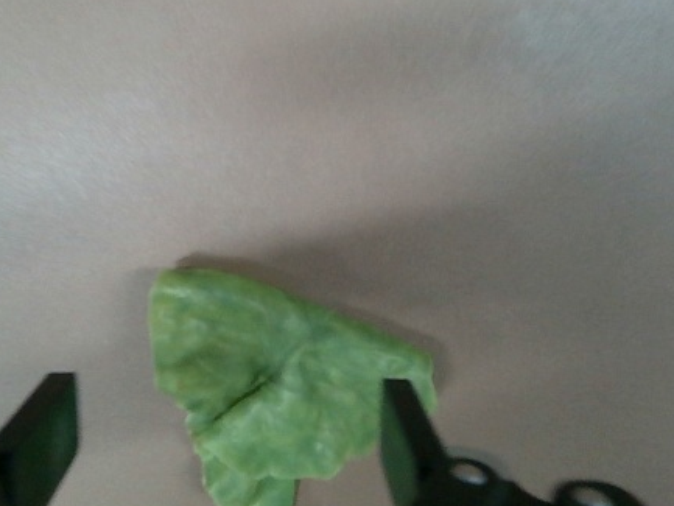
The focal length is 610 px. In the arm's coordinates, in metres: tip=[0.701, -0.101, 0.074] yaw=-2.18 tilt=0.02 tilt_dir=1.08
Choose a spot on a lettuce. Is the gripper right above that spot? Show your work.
Lettuce: pixel (285, 402)
Spot straight below the gripper: (242, 348)
Gap right in the picture ≈ 0.015 m
Gap up in the picture ≈ -0.021 m
Picture right, in the arm's axes = (cos(yaw), sin(yaw)) = (cos(-2.18), sin(-2.18)) = (-0.572, -0.820)
Picture up, in the arm's axes = (-sin(yaw), cos(yaw)) = (0.820, -0.572)
Move = gap right * picture right + gap up * picture up = 0.015 * (-0.572, -0.820) + (-0.021) * (0.820, -0.572) = (-0.026, 0.000) m
Target = tip + move = (0.701, -0.101) + (-0.026, 0.000) = (0.675, -0.101) m
Length of the move = sqrt((-0.026)^2 + 0.000^2) = 0.026 m
Lined up (within 0.02 m)? 0.026 >= 0.02, so no
